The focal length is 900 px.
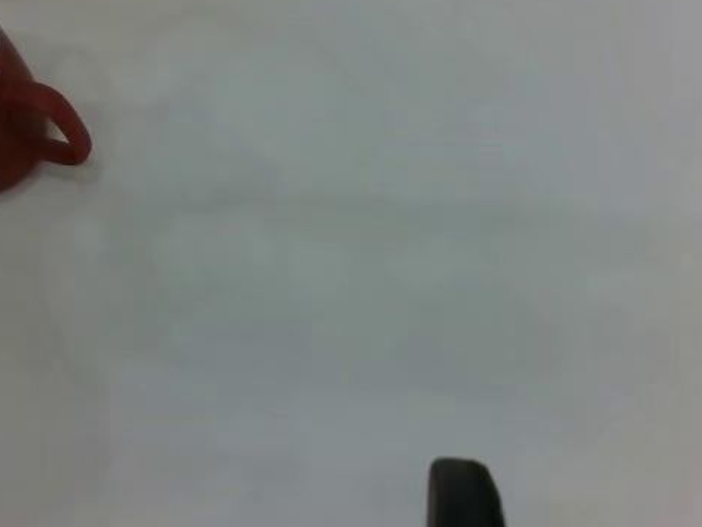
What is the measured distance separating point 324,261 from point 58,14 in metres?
0.275

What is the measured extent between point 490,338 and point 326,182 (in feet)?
0.473

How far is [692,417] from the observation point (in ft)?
1.667

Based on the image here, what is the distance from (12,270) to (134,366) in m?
0.101

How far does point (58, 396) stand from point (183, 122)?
20.2 cm

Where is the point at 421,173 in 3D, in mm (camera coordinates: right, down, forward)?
(45, -58, 584)

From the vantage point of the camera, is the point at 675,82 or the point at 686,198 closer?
the point at 686,198

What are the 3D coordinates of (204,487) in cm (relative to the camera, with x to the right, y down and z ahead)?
(-7.7, 11.8, 47.3)

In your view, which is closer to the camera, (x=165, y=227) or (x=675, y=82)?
(x=165, y=227)

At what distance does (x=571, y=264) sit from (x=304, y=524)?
0.736 feet

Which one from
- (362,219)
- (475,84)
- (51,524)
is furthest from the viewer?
(475,84)

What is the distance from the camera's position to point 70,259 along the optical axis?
539mm

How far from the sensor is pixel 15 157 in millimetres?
545

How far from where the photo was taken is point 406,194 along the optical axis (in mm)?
575

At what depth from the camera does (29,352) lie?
1.663ft

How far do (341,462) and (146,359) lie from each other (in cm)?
12.5

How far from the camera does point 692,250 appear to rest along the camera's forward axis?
1.849 ft

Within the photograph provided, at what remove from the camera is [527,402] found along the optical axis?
0.508 meters

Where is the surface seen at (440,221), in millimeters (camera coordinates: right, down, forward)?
(56, -26, 566)

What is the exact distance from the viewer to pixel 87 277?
1.750 ft

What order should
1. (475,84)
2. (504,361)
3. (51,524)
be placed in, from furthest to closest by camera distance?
1. (475,84)
2. (504,361)
3. (51,524)

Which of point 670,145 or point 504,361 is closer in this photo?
point 504,361

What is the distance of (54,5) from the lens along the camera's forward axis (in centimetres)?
64.2
